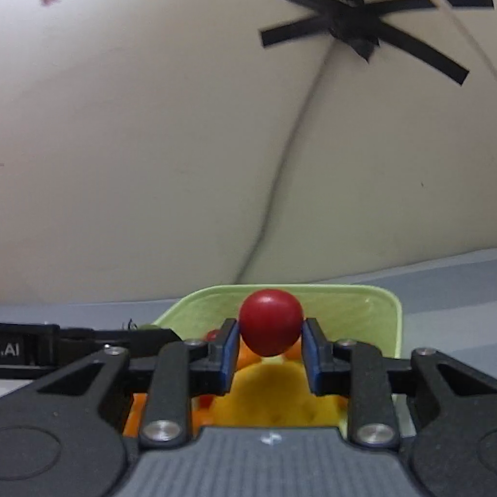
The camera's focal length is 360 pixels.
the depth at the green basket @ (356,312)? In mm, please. Looks like 245mm.
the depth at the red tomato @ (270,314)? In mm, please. Looks like 130mm.
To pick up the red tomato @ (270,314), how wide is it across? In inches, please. Looks like 0.9in.
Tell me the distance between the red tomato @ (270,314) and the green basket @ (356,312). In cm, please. About 13.2cm, straight-line.
